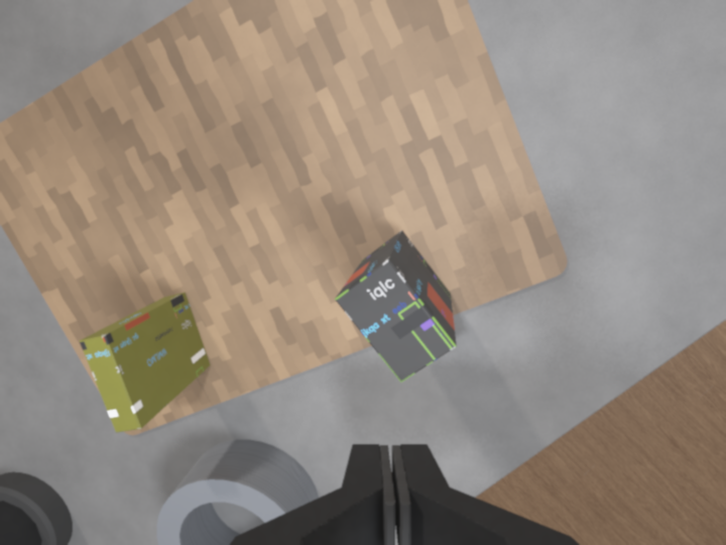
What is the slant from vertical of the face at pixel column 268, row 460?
0 deg
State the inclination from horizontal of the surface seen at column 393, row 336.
0 deg
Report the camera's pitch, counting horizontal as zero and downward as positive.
74 deg
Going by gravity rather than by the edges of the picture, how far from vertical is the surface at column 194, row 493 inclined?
90 deg
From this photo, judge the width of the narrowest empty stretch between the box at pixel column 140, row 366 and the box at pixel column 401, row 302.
13.6 cm
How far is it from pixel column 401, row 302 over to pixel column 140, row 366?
17.0 cm
